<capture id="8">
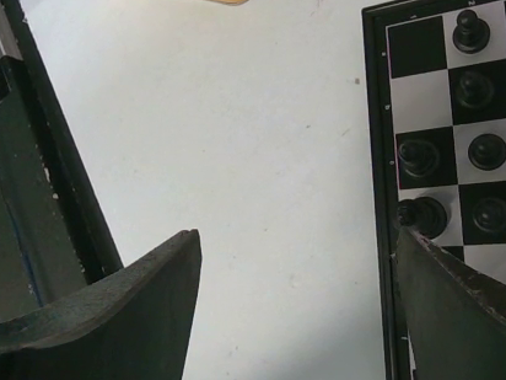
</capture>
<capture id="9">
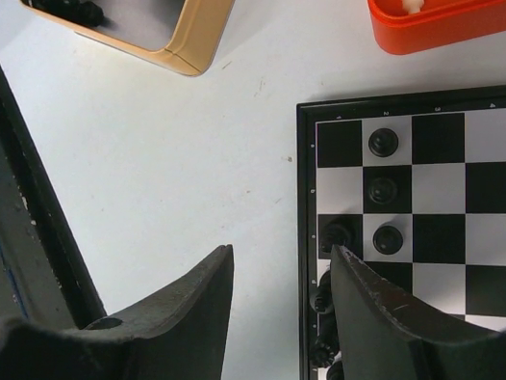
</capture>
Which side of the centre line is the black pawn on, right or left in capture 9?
right
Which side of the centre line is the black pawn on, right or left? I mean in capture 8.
right
